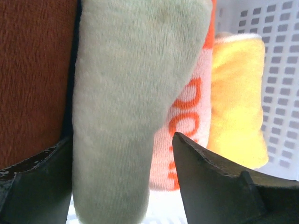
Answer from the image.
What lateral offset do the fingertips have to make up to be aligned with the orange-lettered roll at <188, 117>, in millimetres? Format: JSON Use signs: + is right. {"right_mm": 49}
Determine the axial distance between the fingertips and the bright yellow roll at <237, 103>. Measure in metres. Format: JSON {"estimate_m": 0.048}
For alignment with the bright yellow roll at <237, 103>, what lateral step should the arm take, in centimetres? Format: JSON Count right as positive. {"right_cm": 10.7}
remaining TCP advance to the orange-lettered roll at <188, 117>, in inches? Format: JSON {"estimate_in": 0.6}
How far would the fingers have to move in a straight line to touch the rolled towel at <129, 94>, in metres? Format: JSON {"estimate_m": 0.056}
